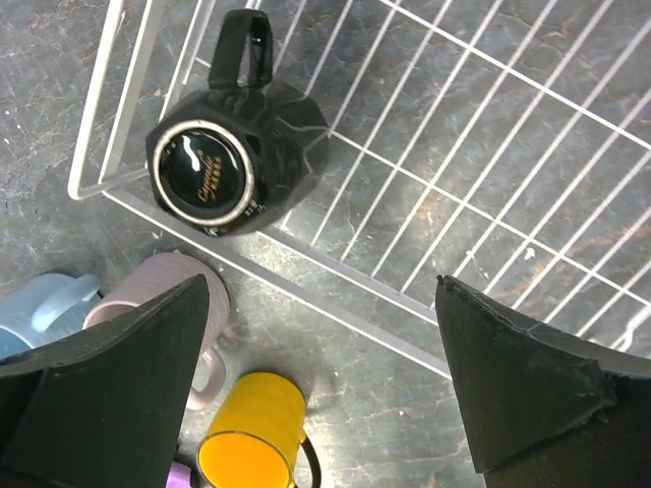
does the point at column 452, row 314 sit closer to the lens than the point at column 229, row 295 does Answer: yes
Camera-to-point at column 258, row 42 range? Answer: 8.2 in
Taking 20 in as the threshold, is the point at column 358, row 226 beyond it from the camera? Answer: no
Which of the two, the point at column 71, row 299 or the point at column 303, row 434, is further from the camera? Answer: the point at column 303, row 434
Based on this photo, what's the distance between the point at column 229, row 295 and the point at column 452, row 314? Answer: 11.4 in
